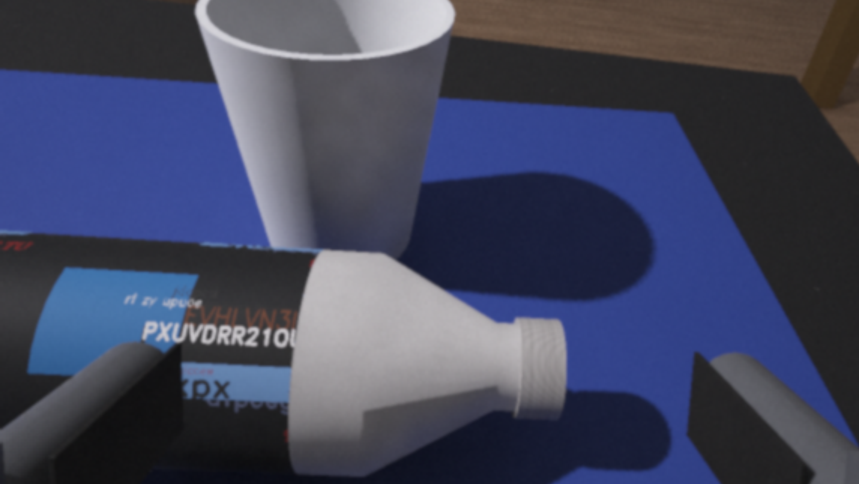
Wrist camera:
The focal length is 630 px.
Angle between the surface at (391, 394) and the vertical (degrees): 30 deg
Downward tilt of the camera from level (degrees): 41 deg
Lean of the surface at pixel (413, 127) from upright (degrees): 7 deg
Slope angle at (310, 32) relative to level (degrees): 83 deg
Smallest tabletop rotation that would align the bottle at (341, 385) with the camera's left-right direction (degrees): 3 deg
